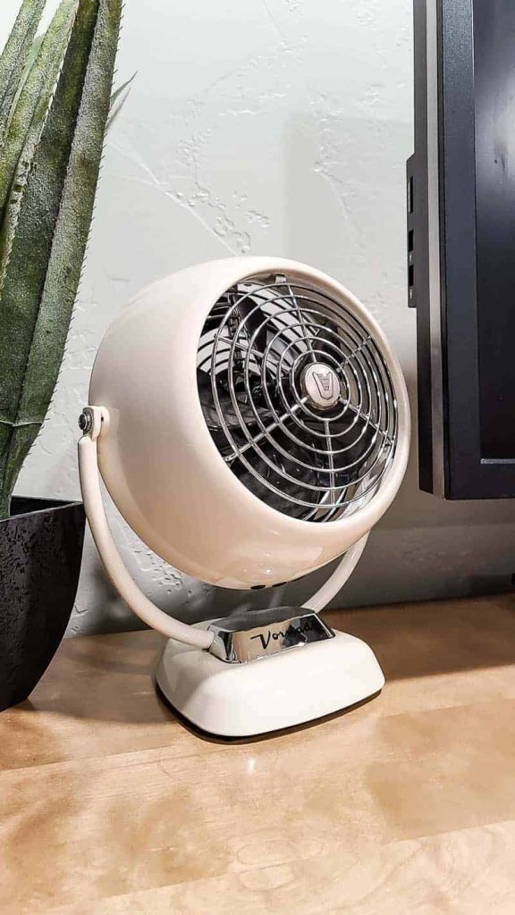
How far into the scene is the chrome nameplate, counting from the camera, in millimetres?
Answer:
524 mm
Determine the physical width of the chrome fan grille at (294, 405). Report lengths in millimetres.
Answer:
134 mm
How distant is the fan base at (267, 685) from the white desk fan at (248, 473), in millimetres?
Answer:
111 mm
dist the chrome fan grille at (294, 405) to the chrome nameplate at (265, 633), in millimetres?
Answer:
129 mm
Which is the bigger of the two objects in reality, the fan base or the white desk fan?
Answer:
the white desk fan
Measure longest side of the chrome nameplate. Report lengths in millimetres.
Answer:
64 mm
